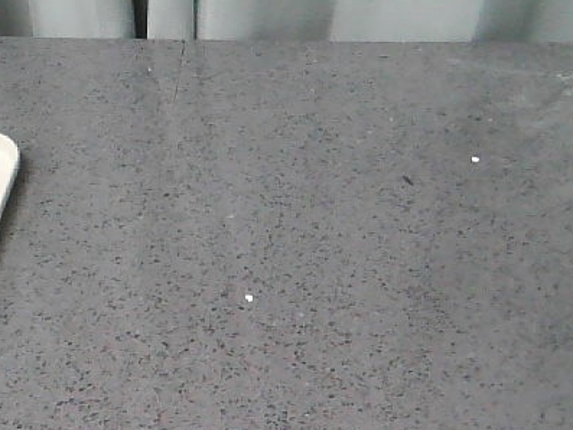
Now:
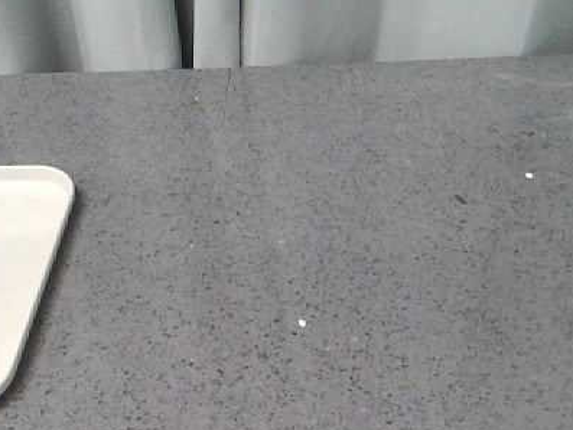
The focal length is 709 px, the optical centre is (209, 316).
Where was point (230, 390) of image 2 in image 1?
[175, 362]
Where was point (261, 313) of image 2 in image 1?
[209, 287]
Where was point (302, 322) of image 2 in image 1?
[249, 297]
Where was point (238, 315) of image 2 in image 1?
[186, 288]
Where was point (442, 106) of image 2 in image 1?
[393, 87]
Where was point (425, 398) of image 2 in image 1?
[366, 374]
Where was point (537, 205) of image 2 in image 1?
[481, 188]
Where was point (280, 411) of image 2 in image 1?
[225, 384]
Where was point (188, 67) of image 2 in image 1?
[141, 36]
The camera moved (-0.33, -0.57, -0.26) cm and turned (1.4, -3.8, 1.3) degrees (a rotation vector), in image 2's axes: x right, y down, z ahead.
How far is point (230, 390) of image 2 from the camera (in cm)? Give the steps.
In image 1: (175, 362)
Lens distortion: small
Corrected for the turn = (175, 362) rotated by (-1.4, 3.8, -1.3) degrees = (223, 380)
Disparity in y = 380 − 390 = -10 px
Pixels from centre = 380 − 316 = 64 px
Depth = (focal length × move down − pixels from centre × move ahead) ÷ disparity = (709 × (-0.57) − 64 × (-0.26)) ÷ (-10) = (-404.13 − (-16.64)) ÷ (-10) = -387.49 ÷ (-10) = 38.7 cm
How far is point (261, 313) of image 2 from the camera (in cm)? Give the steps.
In image 1: (209, 287)
Lens distortion: small
Corrected for the turn = (209, 287) rotated by (-1.4, 3.8, -1.3) degrees = (256, 304)
Disparity in y = 304 − 313 = -9 px, too small to triangulate
Depth ≈ 41.8 cm
